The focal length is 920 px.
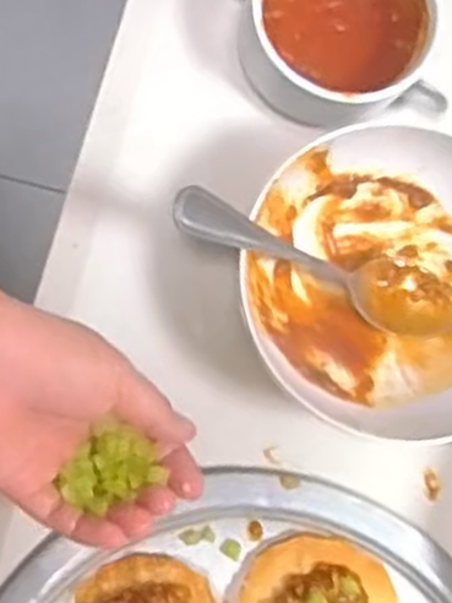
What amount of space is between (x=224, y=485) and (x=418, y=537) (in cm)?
10.7

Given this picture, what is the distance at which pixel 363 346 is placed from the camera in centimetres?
52.2

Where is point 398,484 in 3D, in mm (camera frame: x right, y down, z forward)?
(94, 100, 522)

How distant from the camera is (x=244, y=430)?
512 mm

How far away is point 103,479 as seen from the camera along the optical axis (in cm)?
43.8

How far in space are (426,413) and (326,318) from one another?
3.04 inches

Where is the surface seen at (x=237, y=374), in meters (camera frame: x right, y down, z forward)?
(0.006, 0.040, 0.517)

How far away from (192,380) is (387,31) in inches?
9.06

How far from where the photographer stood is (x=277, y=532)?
49.9 centimetres

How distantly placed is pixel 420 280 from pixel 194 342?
12.9cm

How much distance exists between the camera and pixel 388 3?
54.0 cm

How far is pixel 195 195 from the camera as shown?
43.1cm

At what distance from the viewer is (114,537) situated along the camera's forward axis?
423 mm

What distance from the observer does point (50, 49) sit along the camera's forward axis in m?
1.342

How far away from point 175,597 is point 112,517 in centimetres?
7.1

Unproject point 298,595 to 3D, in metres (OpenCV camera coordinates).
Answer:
(0.036, 0.149, 0.485)

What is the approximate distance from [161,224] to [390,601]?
0.764 feet

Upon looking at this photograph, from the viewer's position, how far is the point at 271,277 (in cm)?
50.0
